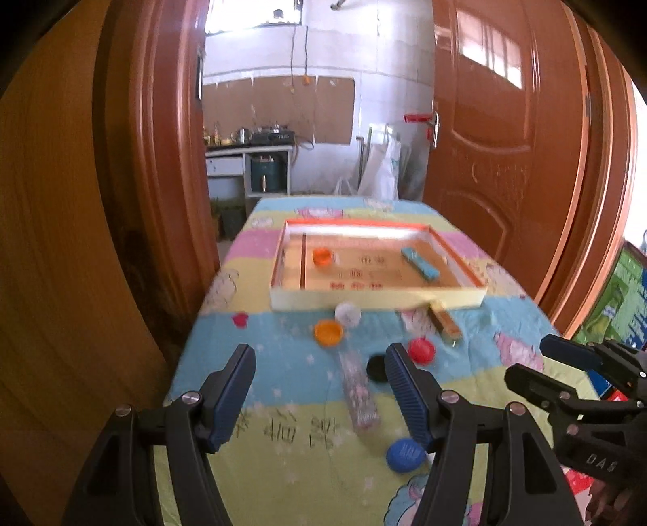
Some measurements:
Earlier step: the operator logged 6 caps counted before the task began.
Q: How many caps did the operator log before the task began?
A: The operator logged 6 caps.
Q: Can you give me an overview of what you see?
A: A table covered with a colourful patterned cloth holds a shallow white tray with an orange-red rim, along with several round caps and other small items. Black gripper jaws reach in from the bottom and the right. Behind the table, an open wooden door leads to a white-walled area with a counter and some cookware.
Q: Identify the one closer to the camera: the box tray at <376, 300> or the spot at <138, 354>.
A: the spot at <138, 354>
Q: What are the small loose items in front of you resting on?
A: A table with a colourful patterned tablecloth
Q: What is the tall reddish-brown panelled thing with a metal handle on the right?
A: It is an open wooden door.
